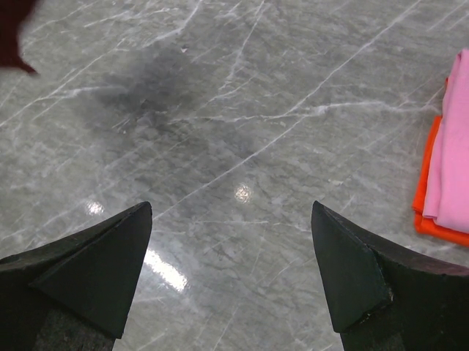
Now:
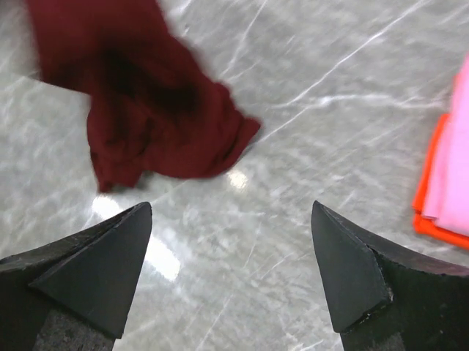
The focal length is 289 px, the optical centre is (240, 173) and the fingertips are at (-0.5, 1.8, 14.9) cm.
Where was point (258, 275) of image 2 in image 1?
[264, 282]
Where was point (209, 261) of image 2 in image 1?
[215, 270]
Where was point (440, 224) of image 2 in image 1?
[440, 223]
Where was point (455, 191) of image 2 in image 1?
[452, 189]
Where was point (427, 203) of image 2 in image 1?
[426, 203]
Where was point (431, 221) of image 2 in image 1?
[432, 220]
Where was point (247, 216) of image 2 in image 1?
[251, 225]
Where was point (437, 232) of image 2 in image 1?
[438, 231]
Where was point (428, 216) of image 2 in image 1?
[428, 215]
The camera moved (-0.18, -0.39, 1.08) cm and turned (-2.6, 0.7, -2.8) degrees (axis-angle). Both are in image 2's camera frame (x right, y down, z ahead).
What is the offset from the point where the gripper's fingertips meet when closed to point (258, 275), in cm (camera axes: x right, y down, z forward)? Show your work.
Match in image 1: (264, 282)
Lens distortion: small
With the camera's turn undone = (264, 282) rotated by (2.6, -0.7, 2.8) degrees = (255, 268)
Disparity in y = 268 - 275 = -7 px, too small to triangulate
Estimated depth ≈ 33.4 cm
Right of the camera = (x - centre x) * depth / focal length = (258 - 240) * 33.4 / 289 = 2.1 cm
Down from the camera = (y - centre y) * depth / focal length = (275 - 173) * 33.4 / 289 = 11.8 cm
From the fingertips = (right, down, depth) - fingertips = (2.1, 11.8, 33.4) - (-0.5, 1.8, 14.9) = (2.6, 10.0, 18.5) cm
Between the fingers? no
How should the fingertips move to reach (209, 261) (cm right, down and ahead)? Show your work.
Match in image 1: (215, 270)
Lens distortion: small
With the camera's turn undone = (215, 270) rotated by (2.6, -0.7, 2.8) degrees = (207, 254)
Disparity in y = 254 - 261 = -7 px, too small to triangulate
Estimated depth ≈ 34.4 cm
Right of the camera = (x - centre x) * depth / focal length = (209 - 240) * 34.4 / 289 = -3.7 cm
Down from the camera = (y - centre y) * depth / focal length = (261 - 173) * 34.4 / 289 = 10.5 cm
From the fingertips = (right, down, depth) - fingertips = (-3.7, 10.5, 34.4) - (-0.5, 1.8, 14.9) = (-3.2, 8.7, 19.5) cm
Between the fingers? no
